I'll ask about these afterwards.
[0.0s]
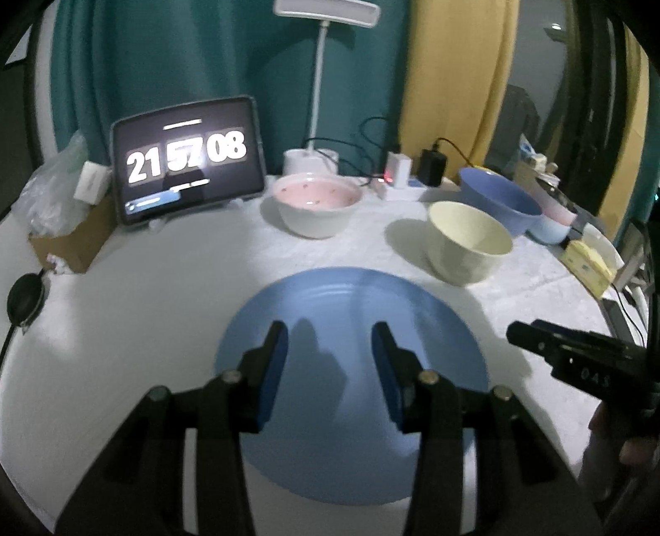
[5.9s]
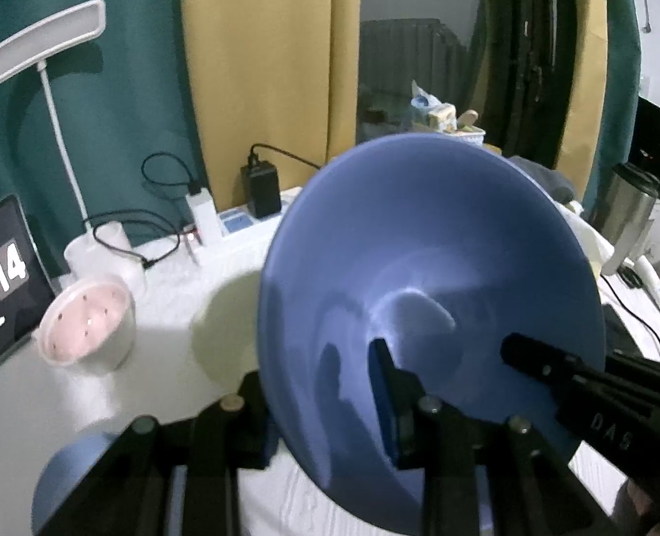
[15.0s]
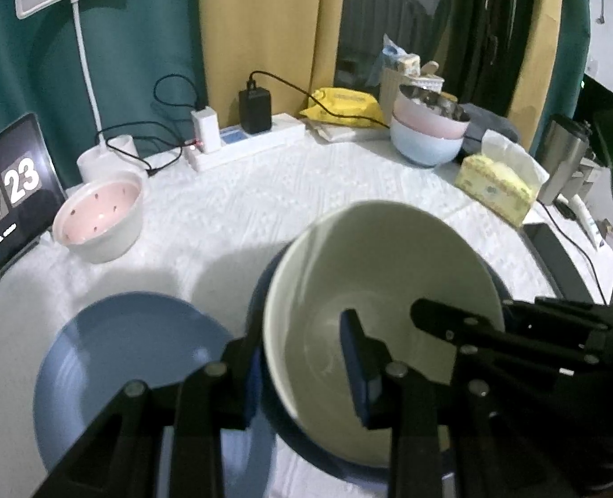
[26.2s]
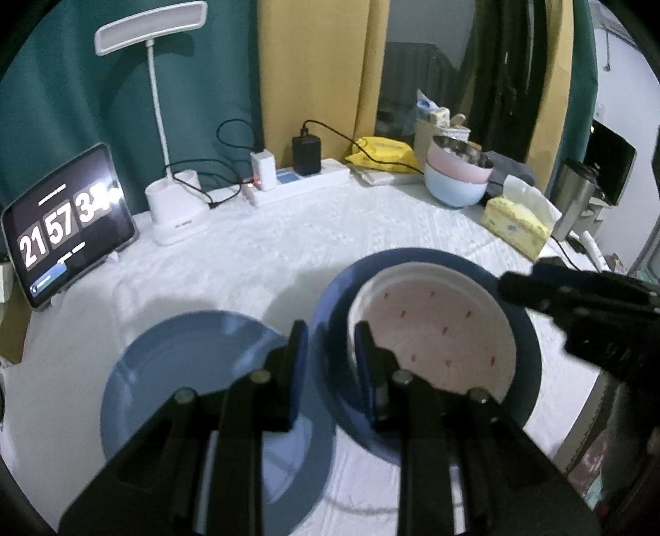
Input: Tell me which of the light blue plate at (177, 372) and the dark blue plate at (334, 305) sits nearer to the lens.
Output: The dark blue plate.
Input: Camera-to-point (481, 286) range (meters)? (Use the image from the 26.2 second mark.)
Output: 0.168 meters.
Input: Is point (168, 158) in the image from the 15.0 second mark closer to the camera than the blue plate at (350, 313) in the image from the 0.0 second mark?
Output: No.
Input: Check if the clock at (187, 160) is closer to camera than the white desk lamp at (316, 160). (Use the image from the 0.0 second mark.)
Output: Yes.
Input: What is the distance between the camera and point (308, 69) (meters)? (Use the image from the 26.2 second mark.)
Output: 0.322 meters.
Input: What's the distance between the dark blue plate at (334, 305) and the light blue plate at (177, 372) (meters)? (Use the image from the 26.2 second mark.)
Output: 0.160 meters.
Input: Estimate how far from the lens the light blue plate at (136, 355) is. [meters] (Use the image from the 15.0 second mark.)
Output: 0.177 meters.
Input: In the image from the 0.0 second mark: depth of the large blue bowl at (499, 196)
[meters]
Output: 0.400 meters.
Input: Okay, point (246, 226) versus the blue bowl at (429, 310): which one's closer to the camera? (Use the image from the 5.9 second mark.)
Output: The blue bowl at (429, 310).
